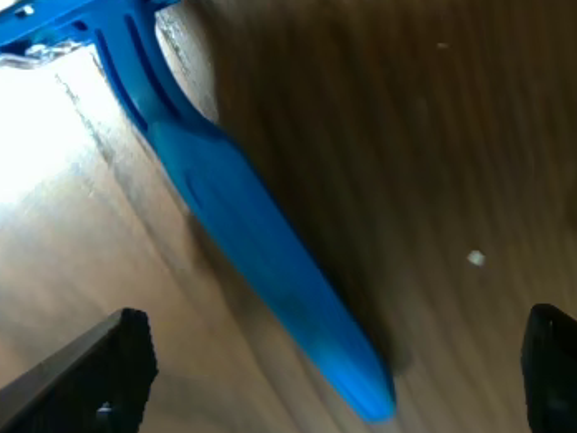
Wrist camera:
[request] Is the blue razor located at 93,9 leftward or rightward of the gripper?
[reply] left
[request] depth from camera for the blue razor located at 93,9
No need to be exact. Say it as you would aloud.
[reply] seventy-four millimetres
